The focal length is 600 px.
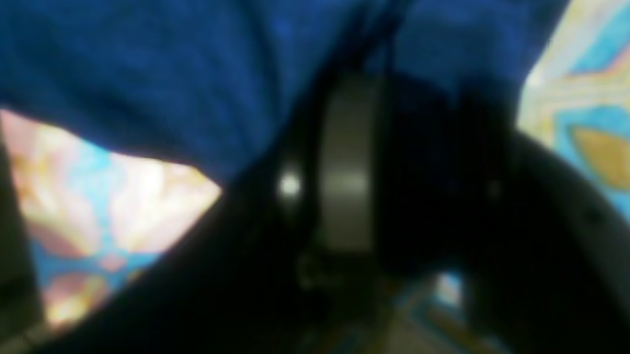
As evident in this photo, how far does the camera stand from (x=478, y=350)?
130mm

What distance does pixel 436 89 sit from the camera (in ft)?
0.354

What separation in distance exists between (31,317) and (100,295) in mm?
76

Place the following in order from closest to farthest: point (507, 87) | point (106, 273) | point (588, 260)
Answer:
point (588, 260)
point (507, 87)
point (106, 273)

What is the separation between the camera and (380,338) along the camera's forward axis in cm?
13.7

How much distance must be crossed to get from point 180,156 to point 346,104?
1.80 inches

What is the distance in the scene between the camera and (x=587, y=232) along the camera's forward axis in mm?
71

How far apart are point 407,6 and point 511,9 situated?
1.9 cm

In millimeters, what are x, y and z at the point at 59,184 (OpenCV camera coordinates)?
(-58, 2, 151)

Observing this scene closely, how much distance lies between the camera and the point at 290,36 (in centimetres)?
11.1

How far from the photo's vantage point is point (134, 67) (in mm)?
118

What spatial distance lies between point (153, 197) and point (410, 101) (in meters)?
0.068

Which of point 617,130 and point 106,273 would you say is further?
point 106,273

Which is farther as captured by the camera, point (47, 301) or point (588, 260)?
point (47, 301)

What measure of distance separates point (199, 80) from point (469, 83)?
0.165 ft

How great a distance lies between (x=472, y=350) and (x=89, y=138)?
0.310ft

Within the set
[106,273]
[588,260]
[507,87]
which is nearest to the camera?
[588,260]

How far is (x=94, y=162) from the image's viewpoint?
147mm

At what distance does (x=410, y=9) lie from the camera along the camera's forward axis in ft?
0.351

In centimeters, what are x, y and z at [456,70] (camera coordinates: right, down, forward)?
(2.6, -1.9, 10.6)

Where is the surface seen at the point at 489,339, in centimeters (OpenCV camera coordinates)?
(3.9, 3.6, 12.9)

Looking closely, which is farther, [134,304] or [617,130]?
[617,130]

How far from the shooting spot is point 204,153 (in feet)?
0.400
